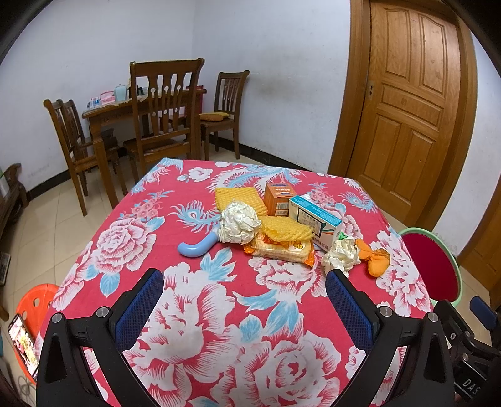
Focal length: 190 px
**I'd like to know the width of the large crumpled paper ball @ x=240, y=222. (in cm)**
I'd say 5.0 centimetres.

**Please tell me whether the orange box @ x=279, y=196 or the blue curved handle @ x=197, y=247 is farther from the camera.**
The orange box is farther.

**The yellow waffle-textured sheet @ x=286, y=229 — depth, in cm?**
24.7 centimetres, roughly.

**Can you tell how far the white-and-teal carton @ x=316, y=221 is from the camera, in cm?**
The depth is 25.2 centimetres.

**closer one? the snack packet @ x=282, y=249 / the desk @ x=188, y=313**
Looks like the desk.

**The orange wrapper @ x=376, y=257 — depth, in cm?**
Maybe 23.5 centimetres.

